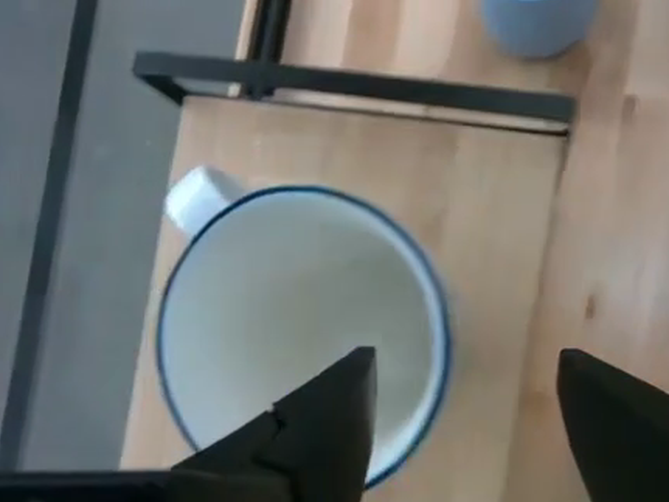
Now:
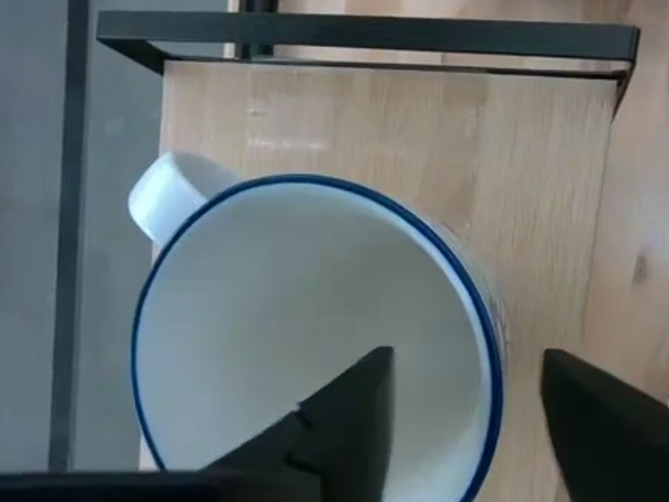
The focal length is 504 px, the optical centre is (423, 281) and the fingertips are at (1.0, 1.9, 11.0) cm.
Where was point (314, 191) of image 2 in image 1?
[317, 203]
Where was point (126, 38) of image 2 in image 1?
[157, 74]
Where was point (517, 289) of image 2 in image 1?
[474, 308]
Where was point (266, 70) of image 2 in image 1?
[271, 109]
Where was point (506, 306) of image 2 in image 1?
[464, 324]
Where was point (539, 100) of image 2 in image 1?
[499, 150]
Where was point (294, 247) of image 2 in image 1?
[295, 248]
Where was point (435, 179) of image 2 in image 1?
[411, 211]
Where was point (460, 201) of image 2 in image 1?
[433, 230]
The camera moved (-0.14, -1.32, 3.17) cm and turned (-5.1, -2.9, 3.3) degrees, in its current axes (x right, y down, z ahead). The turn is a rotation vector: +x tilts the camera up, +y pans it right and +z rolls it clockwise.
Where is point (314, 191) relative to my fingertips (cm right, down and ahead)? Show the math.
Match in image 1: (317, 203)
Lens distortion: small
Corrected for the turn = (317, 203) rotated by (5.1, 2.9, -3.3) degrees = (336, 163)
Disparity in y = 163 - 191 = -28 px
Pixels from centre = 163 - 281 = -118 px
Depth = (focal length · move down - pixels from centre · move ahead) / disparity = (504 · (-1.32) - (-118) · 3.17) / (-28) = (-665.28 - (-374.06)) / (-28) = -291.22 / (-28) = 10.4 cm
Right of the camera = (x - centre x) · depth / focal length = (314 - 423) · 10.4 / 504 = -2.2 cm
Down from the camera = (y - centre y) · depth / focal length = (191 - 281) · 10.4 / 504 = -1.9 cm
From the fingertips = (right, down, depth) - fingertips = (-2.2, -1.9, 10.4) - (1.0, 1.9, 11.0) = (-3.2, -3.8, -0.6) cm
Between the fingers? no
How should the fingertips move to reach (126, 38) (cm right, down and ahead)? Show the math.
Match in image 1: (157, 74)
Lens distortion: small
Corrected for the turn = (157, 74) rotated by (5.1, 2.9, -3.3) degrees = (166, 41)
Disparity in x = 166 - 126 = 40 px
Pixels from centre = 166 - 423 = -257 px
Depth = (focal length · move right - pixels from centre · move ahead) / disparity = (504 · (-0.14) - (-257) · 3.17) / 40 = (-70.56 - (-814.69)) / 40 = 744.13 / 40 = 18.6 cm
Right of the camera ≈ -11.1 cm
Down from the camera ≈ -9.1 cm
From the fingertips = (right, down, depth) - fingertips = (-11.1, -9.1, 18.6) - (1.0, 1.9, 11.0) = (-12.1, -11.0, 7.6) cm
Between the fingers? no
